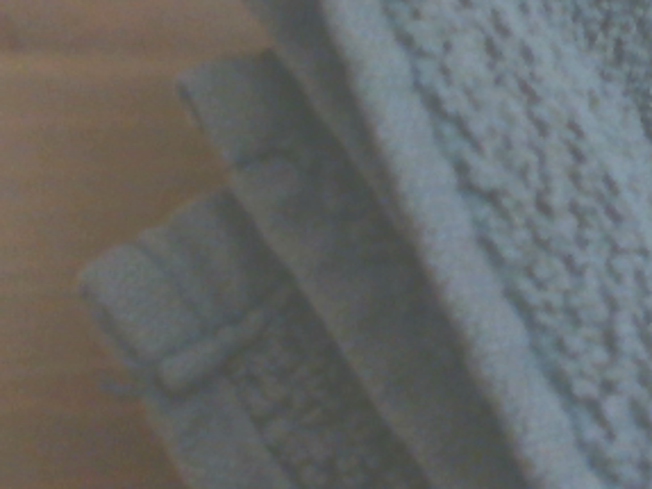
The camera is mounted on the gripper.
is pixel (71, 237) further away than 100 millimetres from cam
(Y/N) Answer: Y.
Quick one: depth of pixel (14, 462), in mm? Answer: 199 millimetres.
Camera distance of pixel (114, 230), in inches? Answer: 8 inches.
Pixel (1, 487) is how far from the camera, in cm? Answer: 20 centimetres.
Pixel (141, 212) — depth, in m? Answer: 0.21 metres.
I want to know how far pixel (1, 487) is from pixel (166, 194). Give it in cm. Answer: 5 centimetres.
